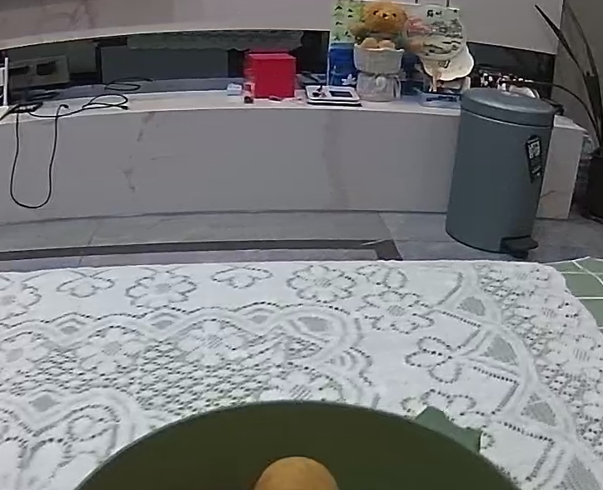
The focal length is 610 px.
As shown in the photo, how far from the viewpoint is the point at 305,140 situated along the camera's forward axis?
5.670ft

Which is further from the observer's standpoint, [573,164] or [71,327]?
[573,164]

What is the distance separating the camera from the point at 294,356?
452 mm

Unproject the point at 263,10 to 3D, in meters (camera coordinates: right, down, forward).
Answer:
(-0.111, -0.721, 1.813)

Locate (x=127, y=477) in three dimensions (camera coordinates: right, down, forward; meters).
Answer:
(-0.073, 0.095, 0.241)

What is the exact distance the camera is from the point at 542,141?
1526mm

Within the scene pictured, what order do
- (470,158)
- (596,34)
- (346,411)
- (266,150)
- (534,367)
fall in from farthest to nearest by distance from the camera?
(596,34) → (266,150) → (470,158) → (534,367) → (346,411)

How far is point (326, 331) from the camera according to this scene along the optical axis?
483 millimetres

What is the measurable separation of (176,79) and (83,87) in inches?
11.47

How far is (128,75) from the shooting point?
1893mm

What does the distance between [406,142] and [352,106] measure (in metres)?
0.182

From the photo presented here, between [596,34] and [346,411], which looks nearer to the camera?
[346,411]

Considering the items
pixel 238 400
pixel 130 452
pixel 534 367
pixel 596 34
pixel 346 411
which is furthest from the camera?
pixel 596 34

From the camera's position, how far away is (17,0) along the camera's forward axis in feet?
5.565

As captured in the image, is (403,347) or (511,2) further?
(511,2)

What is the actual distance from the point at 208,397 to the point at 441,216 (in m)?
1.530

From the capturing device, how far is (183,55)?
190.1 centimetres

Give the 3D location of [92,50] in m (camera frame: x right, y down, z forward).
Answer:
(-0.649, -0.638, 1.843)

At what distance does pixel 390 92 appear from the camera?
1821mm

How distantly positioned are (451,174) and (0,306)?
149.4 centimetres

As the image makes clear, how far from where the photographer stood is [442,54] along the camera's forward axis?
1.833 m

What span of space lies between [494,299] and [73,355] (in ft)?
1.179

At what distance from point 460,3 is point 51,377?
5.931ft
